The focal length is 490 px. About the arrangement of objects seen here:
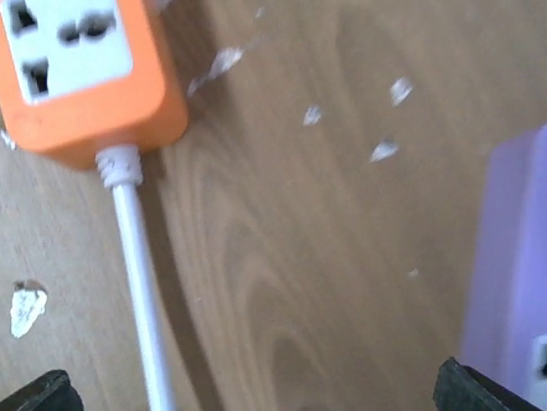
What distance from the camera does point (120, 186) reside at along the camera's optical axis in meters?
0.15

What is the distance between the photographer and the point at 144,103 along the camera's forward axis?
0.448 feet

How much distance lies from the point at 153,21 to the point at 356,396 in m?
0.14

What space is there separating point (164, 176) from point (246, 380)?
0.244 feet

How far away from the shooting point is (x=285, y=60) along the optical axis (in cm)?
17.1

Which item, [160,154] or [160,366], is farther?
[160,154]

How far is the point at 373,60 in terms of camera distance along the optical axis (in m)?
0.17

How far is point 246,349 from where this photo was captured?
161 mm

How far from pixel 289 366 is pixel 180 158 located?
0.262 ft

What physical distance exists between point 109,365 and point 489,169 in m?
0.14

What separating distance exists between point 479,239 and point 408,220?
0.94 inches

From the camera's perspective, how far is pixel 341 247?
0.539ft

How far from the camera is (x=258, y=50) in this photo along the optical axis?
17.1 cm

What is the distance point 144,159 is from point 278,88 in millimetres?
52

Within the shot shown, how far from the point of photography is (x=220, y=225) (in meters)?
0.17

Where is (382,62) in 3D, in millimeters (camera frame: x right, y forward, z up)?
(37, 171, 49)

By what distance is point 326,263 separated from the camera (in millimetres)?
164

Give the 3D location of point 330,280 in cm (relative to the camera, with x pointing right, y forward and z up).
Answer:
(1.9, 16.3, -2.5)

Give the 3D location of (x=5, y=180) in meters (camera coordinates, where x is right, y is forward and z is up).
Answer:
(-0.094, 0.167, 0.009)

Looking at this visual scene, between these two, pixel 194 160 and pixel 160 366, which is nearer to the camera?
pixel 160 366
